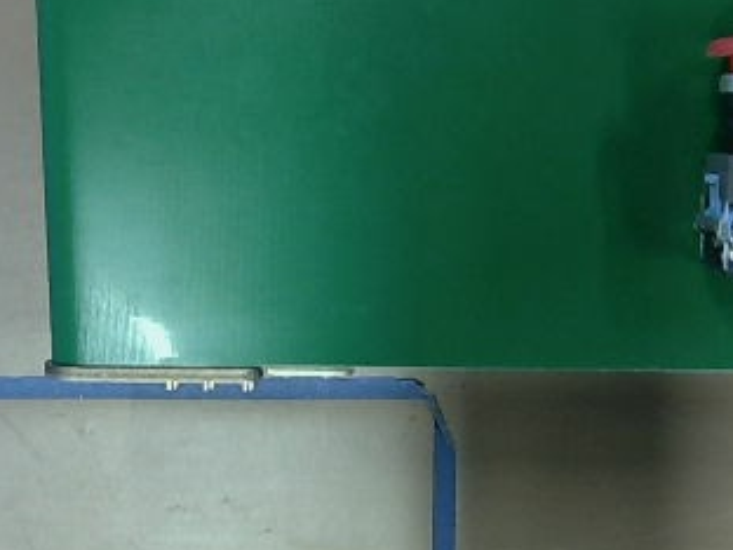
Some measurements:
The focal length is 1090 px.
* **straight-line distance the spot at column 534, row 186 to the spot at column 670, row 257 (cm):** 5.5
* **the spot at column 146, row 541 depth value (cm):** 47.8
* **spatial distance the spot at column 29, row 123 to the spot at column 146, row 541 (cm):** 18.8
* **the spot at column 647, row 426 z-depth (cm):** 46.7
* **far object the spot at column 29, row 123 vs the spot at column 534, row 186:** spot at column 29, row 123
* **the spot at column 670, row 257 distance from lens (cm):** 39.0
